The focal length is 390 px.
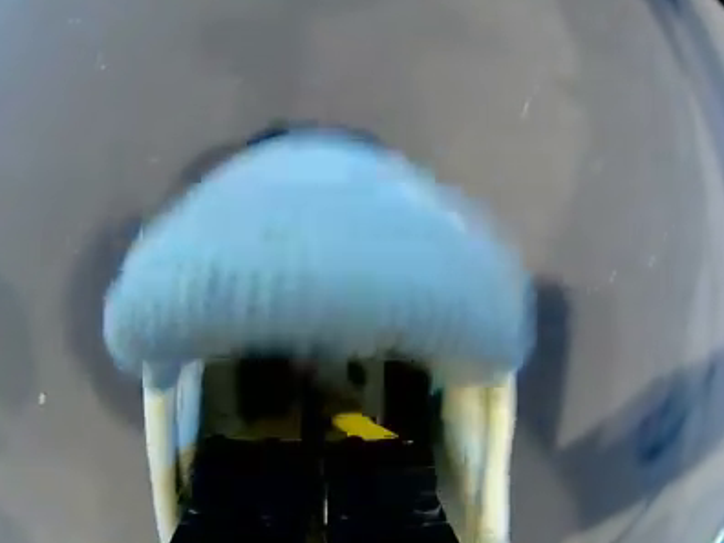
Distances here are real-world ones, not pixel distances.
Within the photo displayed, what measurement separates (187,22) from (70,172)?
0.084 metres

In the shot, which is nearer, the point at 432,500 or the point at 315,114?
the point at 432,500

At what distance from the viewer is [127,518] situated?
14.0cm

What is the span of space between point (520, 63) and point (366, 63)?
0.252ft

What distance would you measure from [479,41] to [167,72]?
0.142 metres

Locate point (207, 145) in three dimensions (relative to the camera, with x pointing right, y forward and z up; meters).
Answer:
(-0.060, 0.137, 0.049)

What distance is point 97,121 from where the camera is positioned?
0.420ft

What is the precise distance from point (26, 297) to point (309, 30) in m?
0.176

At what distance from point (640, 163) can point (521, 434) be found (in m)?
0.157

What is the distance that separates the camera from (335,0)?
0.141 metres

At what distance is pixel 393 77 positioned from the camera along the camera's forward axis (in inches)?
5.77

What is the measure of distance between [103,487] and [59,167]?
15.5cm

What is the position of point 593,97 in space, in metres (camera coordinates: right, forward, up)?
(0.125, 0.163, 0.088)

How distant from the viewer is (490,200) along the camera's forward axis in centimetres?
15.5

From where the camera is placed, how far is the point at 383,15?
144 millimetres

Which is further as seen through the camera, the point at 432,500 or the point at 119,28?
the point at 119,28

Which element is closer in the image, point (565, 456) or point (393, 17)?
point (393, 17)

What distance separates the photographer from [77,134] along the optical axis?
0.127 meters

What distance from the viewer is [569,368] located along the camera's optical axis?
0.167m

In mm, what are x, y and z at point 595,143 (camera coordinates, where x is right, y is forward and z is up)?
(121, 164, 62)

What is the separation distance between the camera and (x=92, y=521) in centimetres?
13.7
